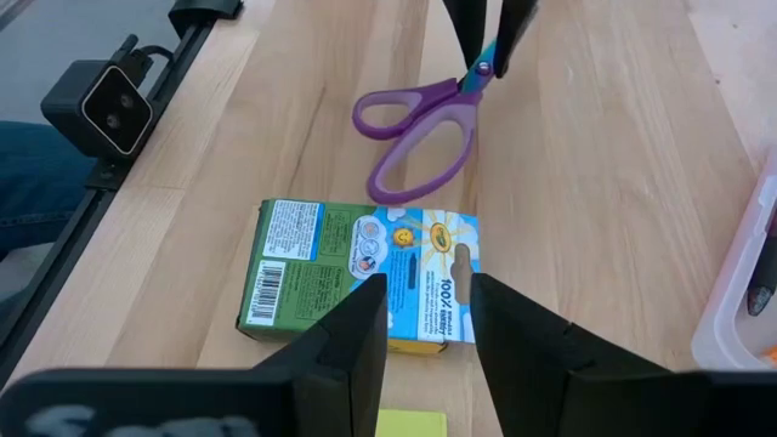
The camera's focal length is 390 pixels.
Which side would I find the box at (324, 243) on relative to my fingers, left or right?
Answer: In the photo, the box at (324, 243) is found to the left of the gripper.
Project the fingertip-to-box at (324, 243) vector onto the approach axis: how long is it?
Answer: The along-axis distance from the fingertips to the box at (324, 243) works out to 3.6 inches.
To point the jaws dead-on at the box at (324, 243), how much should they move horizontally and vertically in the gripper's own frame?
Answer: Aligning the claw with the box at (324, 243) in the gripper's frame takes 1.7 inches to the left and 1.0 inches down.
